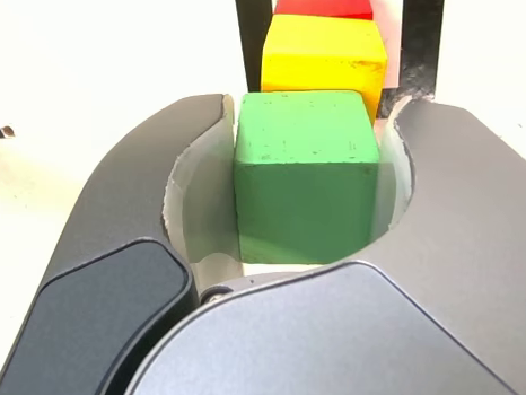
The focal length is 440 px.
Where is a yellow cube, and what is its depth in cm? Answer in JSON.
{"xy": [312, 52], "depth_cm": 14.1}
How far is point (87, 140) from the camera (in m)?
0.284
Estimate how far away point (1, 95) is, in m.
0.276
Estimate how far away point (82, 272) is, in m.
0.070
